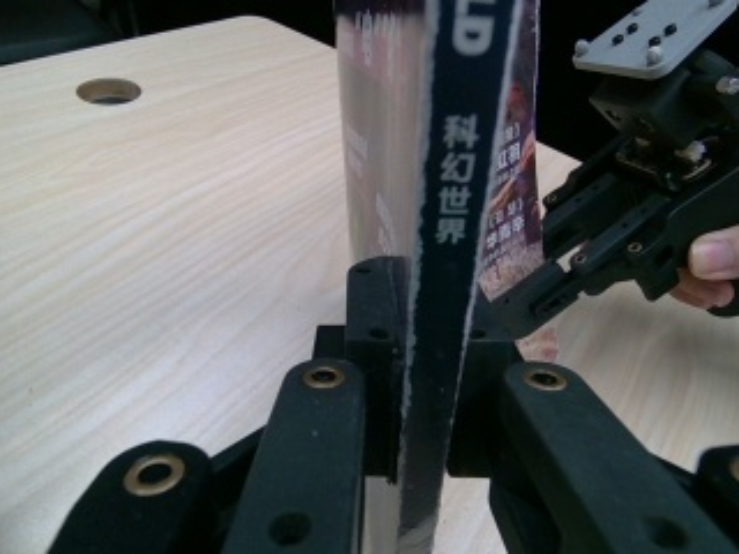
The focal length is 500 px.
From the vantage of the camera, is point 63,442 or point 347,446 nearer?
point 347,446

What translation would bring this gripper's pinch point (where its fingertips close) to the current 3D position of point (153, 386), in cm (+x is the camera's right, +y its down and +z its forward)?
(-10.9, 4.3, 11.8)

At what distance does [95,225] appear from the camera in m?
0.301

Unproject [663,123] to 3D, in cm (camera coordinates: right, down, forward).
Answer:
(12.2, -6.4, 20.8)

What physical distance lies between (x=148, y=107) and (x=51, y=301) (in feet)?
0.711

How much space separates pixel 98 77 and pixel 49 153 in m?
0.124

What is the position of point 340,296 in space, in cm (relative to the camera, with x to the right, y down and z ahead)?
(-1.7, 1.1, 29.4)

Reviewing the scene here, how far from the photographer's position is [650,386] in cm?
28.2

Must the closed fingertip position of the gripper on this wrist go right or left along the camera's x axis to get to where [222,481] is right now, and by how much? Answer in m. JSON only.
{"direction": "left", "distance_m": 0.027}

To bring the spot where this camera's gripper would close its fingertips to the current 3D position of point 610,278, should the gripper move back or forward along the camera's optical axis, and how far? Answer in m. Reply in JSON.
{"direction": "forward", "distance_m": 0.104}

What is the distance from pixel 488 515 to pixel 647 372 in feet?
0.460

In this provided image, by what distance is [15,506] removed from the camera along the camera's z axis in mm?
186

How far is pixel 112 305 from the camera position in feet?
0.852

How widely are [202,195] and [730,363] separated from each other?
353 mm

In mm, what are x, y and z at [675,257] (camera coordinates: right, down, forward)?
(130, -8, 213)

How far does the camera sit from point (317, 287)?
0.969 feet

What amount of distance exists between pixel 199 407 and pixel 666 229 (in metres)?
0.217

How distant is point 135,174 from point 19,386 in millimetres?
172

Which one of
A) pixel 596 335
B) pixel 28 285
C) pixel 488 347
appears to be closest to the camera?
pixel 488 347

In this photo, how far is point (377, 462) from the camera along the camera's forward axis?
0.083m

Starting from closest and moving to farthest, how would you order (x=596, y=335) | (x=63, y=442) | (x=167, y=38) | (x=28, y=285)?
1. (x=63, y=442)
2. (x=28, y=285)
3. (x=596, y=335)
4. (x=167, y=38)

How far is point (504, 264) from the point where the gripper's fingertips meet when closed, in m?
0.121

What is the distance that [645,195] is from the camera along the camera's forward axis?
0.235m

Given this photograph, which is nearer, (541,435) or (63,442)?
(541,435)

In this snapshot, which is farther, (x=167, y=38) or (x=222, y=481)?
(x=167, y=38)

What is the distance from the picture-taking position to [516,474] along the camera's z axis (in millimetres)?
74

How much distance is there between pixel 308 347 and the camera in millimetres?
263
